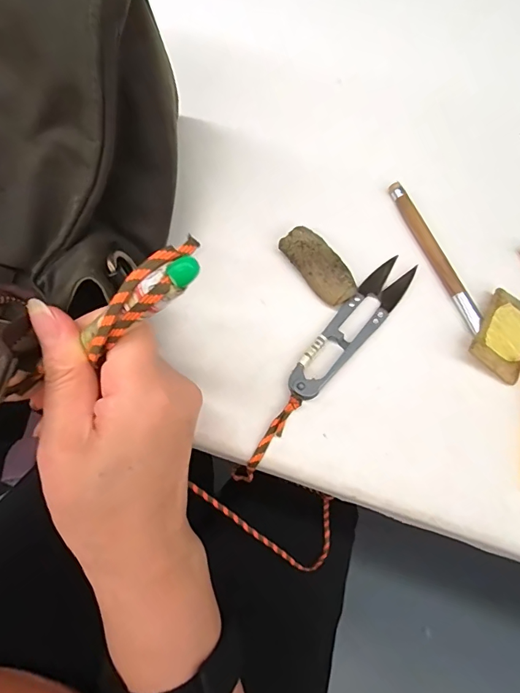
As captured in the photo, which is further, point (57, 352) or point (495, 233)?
point (495, 233)

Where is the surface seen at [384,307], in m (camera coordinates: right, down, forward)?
(0.071, -0.022, 0.249)

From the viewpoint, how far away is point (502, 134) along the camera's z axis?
0.949ft

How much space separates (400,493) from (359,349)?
7.8 centimetres

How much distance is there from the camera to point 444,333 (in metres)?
0.245

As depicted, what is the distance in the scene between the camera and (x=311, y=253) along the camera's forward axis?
0.248 metres

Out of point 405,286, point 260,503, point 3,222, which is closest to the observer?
point 3,222

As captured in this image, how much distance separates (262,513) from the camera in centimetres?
45.1

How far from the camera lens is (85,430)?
0.176 meters

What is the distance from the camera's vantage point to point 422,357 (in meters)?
0.242

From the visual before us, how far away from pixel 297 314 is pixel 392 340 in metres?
0.055

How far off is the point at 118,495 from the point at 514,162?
0.992 feet

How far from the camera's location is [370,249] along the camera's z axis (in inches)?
10.32

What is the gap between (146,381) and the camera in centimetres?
16.9

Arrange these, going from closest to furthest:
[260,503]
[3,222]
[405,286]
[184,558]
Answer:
[184,558]
[3,222]
[405,286]
[260,503]

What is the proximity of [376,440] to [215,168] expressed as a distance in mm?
193

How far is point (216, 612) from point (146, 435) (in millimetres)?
103

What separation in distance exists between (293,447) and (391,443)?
52 millimetres

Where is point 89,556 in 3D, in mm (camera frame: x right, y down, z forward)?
(-68, 84, 175)

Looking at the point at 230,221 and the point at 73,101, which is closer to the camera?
the point at 73,101

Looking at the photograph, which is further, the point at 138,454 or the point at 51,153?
the point at 51,153

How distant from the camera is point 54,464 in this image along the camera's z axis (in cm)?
16.9

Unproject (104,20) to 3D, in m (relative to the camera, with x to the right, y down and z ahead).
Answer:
(-0.066, -0.138, 0.185)
